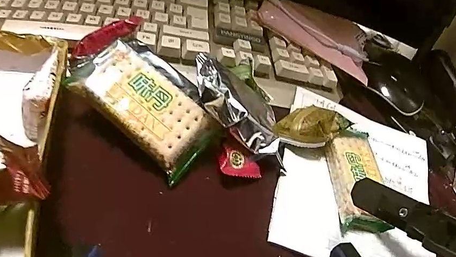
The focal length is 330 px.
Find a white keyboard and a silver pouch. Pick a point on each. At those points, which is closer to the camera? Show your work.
White keyboard: pixel (111, 5), depth ~ 29.4 cm
Silver pouch: pixel (235, 108), depth ~ 22.3 cm
Comparison: 22.3 < 29.4
Closer to the camera: silver pouch
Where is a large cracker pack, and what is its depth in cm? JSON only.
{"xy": [146, 108], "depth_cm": 21.6}
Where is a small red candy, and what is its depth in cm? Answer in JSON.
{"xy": [237, 164], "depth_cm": 23.5}
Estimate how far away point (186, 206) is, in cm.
21.6
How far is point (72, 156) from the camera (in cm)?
21.4
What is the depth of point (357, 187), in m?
0.18
